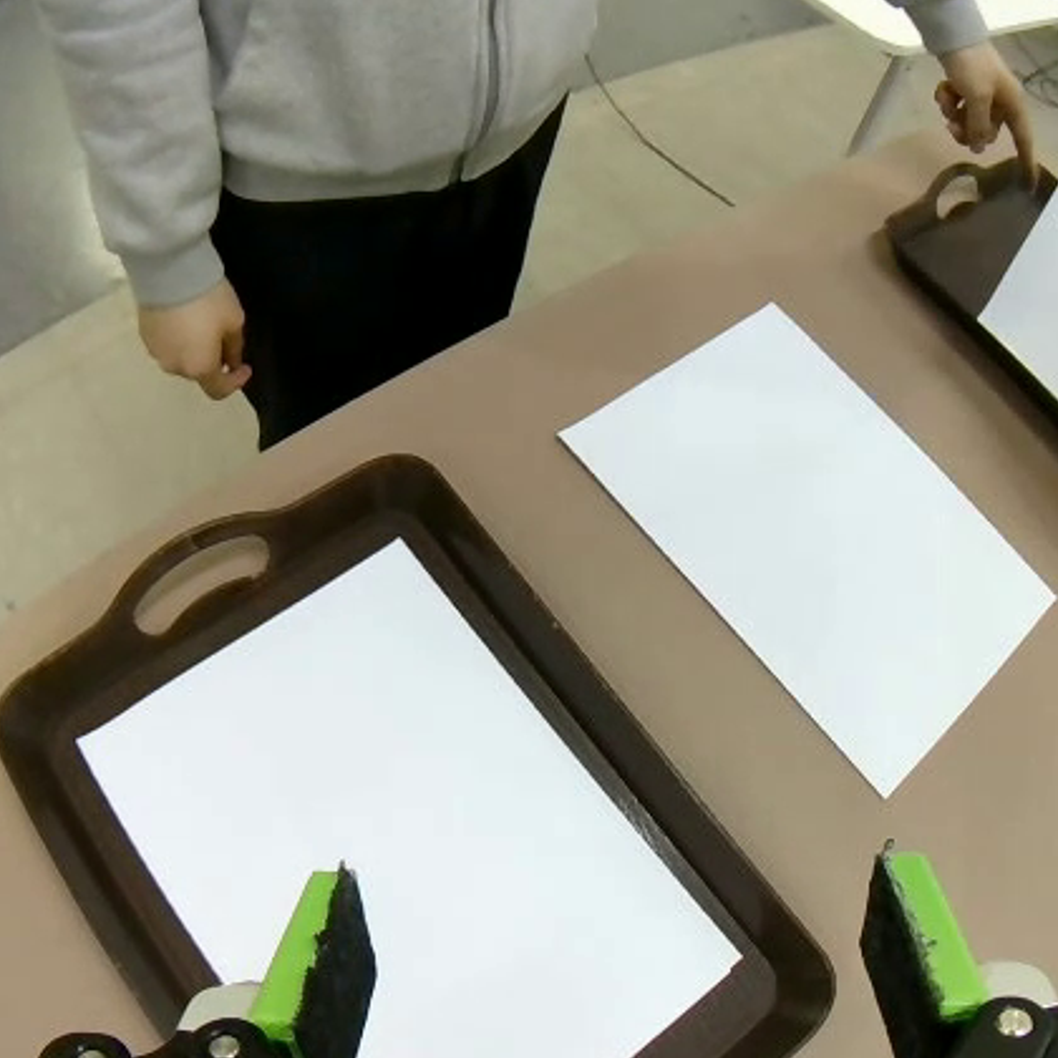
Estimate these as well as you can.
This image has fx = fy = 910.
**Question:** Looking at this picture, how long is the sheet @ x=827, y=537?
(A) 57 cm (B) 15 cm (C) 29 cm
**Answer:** (C)

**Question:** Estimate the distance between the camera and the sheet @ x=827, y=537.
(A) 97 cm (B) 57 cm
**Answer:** (B)

